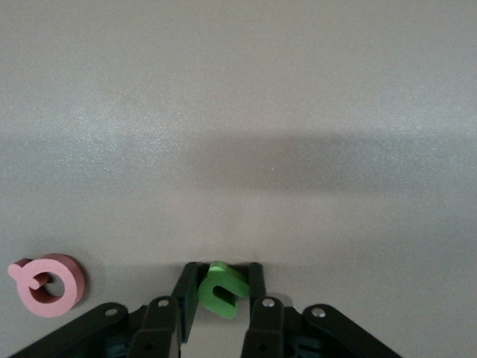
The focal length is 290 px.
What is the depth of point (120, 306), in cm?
11.4
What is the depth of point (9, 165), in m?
0.153
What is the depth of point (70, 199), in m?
0.155
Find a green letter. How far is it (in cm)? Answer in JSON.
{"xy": [223, 288], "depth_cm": 16.0}
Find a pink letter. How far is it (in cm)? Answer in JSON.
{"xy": [48, 283], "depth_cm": 15.9}
